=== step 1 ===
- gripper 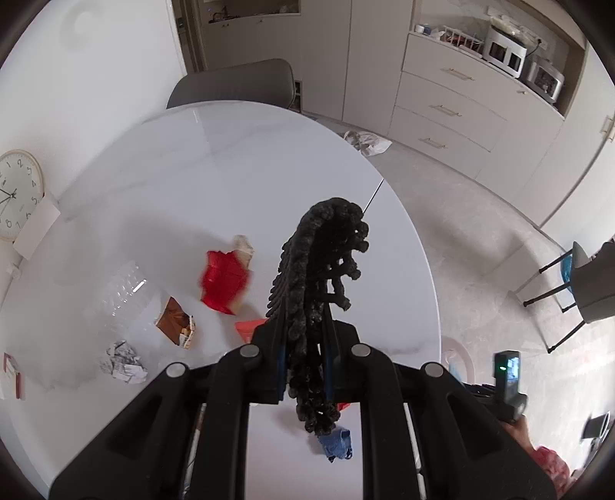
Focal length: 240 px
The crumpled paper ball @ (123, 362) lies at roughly 0.212 metres from the camera.
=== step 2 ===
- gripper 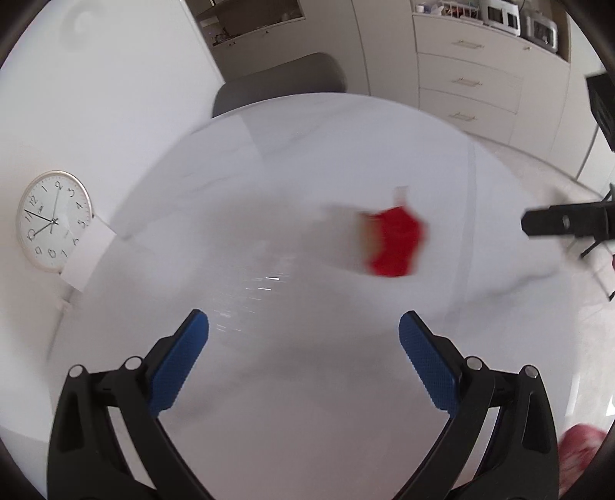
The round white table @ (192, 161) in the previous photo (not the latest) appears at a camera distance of 0.450 metres.
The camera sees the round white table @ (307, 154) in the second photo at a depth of 0.399 metres.
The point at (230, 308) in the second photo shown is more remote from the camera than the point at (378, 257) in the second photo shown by 0.057 metres.
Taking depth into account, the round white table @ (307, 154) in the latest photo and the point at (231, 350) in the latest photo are 0.338 metres apart.
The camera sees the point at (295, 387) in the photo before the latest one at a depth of 0.088 metres.
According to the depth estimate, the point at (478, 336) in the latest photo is 0.182 metres from the camera.
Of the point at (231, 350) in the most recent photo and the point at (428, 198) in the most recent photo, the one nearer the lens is the point at (231, 350) in the most recent photo.
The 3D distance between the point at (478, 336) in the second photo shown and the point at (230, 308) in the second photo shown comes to 0.285 metres.
